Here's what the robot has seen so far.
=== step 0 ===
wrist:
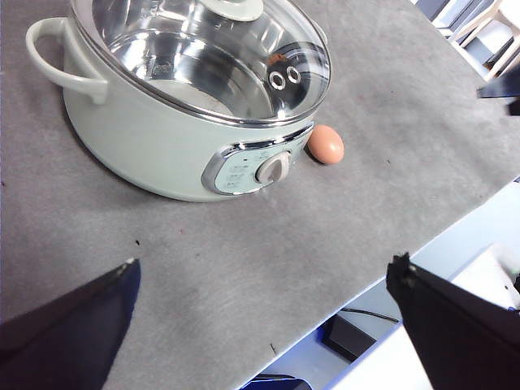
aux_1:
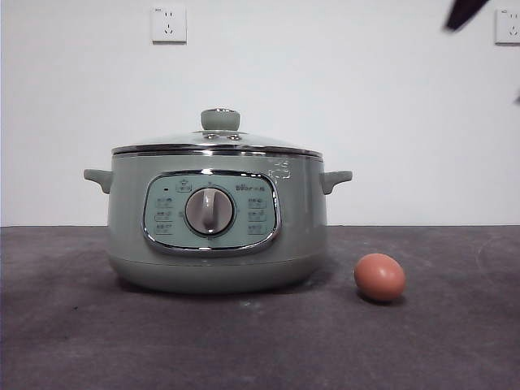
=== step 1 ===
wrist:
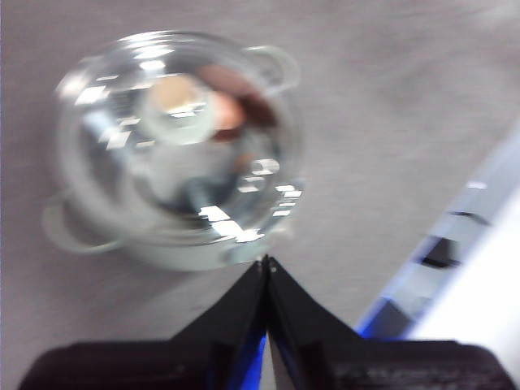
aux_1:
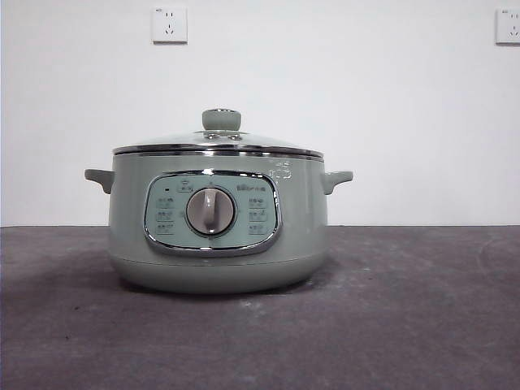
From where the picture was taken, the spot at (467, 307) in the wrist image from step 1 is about 48.1 cm away.
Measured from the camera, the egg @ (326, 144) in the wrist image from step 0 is 48.3 cm away.
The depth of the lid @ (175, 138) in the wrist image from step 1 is 32.9 cm.
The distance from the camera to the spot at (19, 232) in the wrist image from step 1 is 45.1 cm.
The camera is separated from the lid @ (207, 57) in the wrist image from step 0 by 44.0 cm.
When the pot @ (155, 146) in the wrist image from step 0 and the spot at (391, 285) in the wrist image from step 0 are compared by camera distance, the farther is the pot @ (155, 146) in the wrist image from step 0.
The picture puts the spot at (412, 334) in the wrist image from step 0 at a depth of 11.7 cm.
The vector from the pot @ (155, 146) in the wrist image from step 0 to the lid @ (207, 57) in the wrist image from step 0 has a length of 19.1 cm.
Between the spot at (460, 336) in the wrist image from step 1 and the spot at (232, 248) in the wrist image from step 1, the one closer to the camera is the spot at (232, 248) in the wrist image from step 1.
